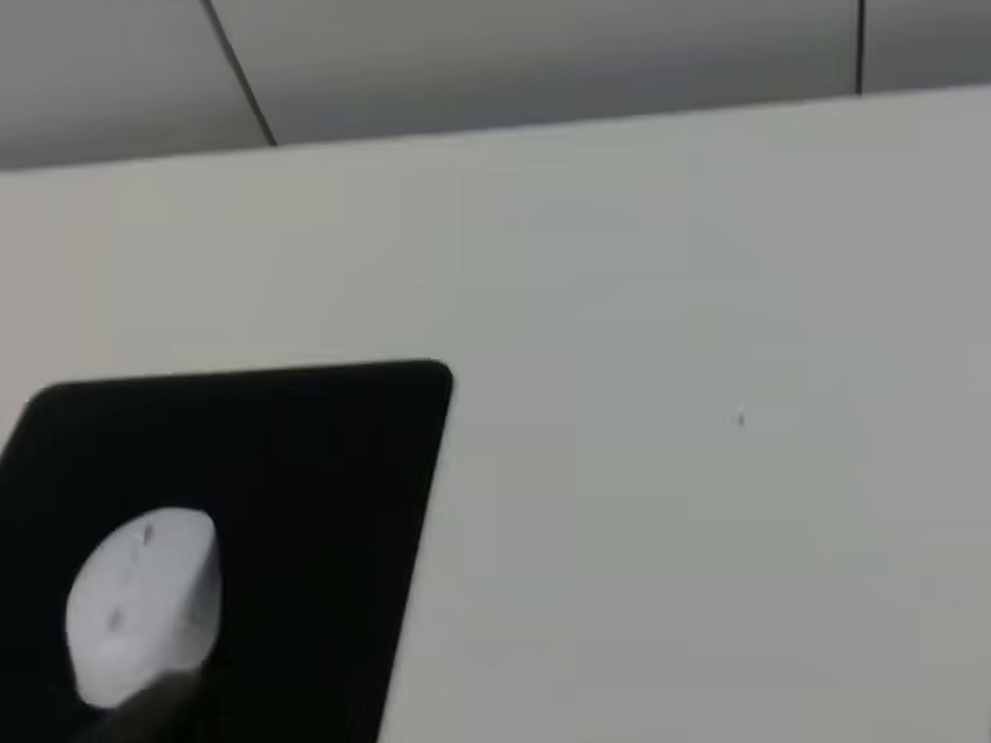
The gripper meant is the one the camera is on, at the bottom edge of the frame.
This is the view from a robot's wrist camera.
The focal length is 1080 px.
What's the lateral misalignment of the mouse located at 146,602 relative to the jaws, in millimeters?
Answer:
left by 180
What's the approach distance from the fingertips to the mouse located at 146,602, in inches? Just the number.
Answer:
11.5
